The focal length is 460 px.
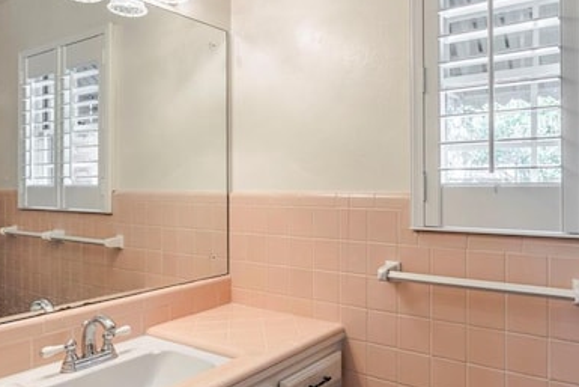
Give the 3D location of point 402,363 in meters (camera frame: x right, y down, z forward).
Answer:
(0.37, 0.55, 1.48)

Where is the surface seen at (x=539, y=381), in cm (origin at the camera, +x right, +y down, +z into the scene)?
(70, 52, 122)

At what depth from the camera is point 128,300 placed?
159 centimetres

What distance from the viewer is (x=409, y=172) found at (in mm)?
1447

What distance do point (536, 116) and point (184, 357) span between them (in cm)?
125

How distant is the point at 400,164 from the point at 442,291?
419 millimetres

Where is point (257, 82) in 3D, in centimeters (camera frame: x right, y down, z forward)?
(-12, -45, 186)

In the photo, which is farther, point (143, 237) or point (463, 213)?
point (143, 237)

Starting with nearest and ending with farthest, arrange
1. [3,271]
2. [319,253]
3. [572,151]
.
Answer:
[572,151] < [3,271] < [319,253]

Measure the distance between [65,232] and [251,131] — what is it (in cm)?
74

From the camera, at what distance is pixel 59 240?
4.90 ft

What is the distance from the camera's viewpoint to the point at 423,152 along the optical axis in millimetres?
1406

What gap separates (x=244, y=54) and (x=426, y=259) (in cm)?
110

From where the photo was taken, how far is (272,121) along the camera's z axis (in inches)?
71.3

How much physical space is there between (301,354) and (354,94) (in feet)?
2.84

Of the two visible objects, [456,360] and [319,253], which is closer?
[456,360]

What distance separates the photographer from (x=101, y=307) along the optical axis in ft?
4.98

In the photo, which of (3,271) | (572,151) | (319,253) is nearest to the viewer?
(572,151)

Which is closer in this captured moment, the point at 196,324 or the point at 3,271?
the point at 3,271

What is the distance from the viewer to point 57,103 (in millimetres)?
1497

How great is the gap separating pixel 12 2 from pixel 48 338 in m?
0.95

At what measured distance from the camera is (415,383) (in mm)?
1452

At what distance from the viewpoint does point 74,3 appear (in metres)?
1.51
